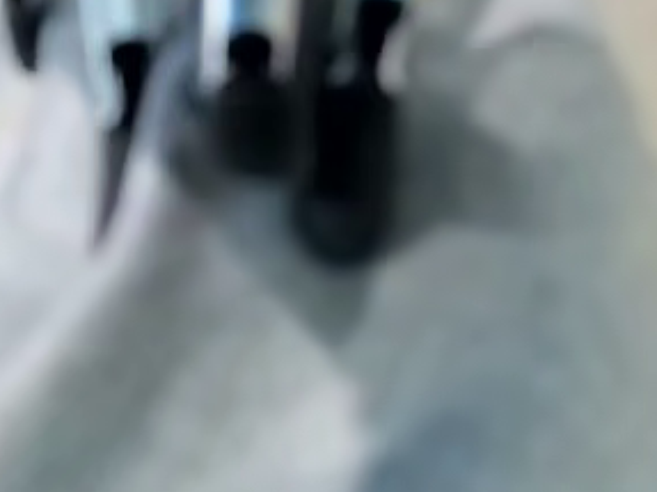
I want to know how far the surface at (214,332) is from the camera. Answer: 124 mm.
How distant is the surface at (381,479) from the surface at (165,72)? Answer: 78 mm.
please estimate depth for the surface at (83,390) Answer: 117 mm.
